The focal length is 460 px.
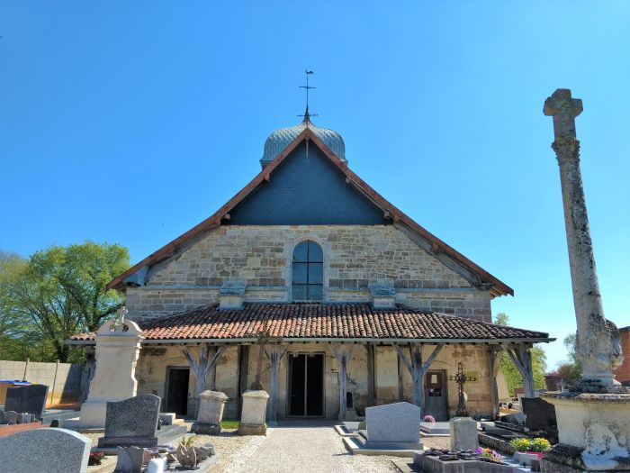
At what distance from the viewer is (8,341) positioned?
104 feet

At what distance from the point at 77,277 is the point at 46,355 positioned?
240 inches

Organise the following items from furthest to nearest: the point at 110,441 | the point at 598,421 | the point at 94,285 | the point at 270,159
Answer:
1. the point at 94,285
2. the point at 270,159
3. the point at 110,441
4. the point at 598,421

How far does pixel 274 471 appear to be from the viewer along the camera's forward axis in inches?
277

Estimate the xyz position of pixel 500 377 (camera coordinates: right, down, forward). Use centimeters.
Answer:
(702, 534, 1738)

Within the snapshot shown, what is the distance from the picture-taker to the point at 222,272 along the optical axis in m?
17.1

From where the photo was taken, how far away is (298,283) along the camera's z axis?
56.4 feet

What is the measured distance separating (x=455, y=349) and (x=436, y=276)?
272 centimetres

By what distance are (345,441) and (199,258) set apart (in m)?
9.71

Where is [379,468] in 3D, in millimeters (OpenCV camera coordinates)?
(1028, 3694, 7348)

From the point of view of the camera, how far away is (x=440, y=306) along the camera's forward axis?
16531 millimetres

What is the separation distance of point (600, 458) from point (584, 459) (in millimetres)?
131

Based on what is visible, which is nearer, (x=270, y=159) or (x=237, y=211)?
(x=237, y=211)

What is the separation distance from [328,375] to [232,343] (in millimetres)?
3338

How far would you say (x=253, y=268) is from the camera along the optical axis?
17109 mm

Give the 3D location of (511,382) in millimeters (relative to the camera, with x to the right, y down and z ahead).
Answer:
(15933, 11813, 37281)

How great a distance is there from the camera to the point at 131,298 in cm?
1678

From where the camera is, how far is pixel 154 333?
554 inches

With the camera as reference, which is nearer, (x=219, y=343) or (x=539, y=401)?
(x=539, y=401)

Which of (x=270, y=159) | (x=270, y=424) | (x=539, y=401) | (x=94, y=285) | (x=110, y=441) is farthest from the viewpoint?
(x=94, y=285)

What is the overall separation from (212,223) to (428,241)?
26.7ft

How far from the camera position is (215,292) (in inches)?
665

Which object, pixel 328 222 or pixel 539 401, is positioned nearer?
pixel 539 401
